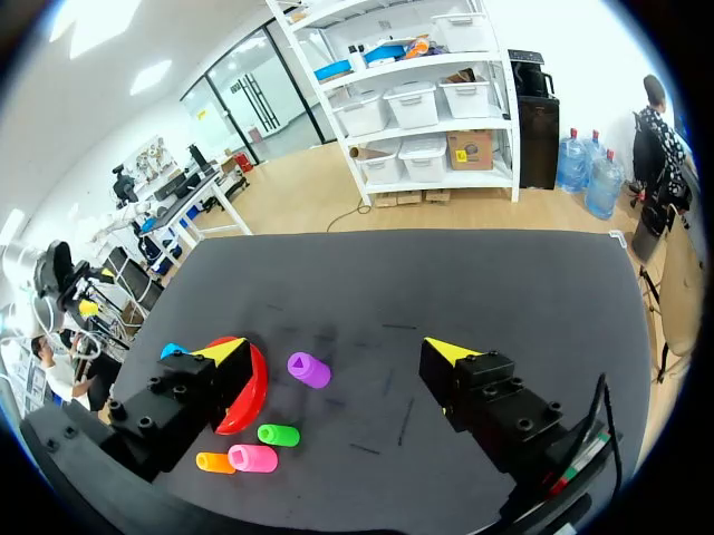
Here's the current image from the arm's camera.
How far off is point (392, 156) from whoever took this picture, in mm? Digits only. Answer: 1395
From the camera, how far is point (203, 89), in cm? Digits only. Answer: 257.7
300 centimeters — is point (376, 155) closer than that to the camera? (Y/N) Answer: Y.
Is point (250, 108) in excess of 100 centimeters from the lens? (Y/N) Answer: Y.
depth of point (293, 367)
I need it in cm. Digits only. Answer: 25.1
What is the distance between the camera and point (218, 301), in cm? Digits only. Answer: 47.6
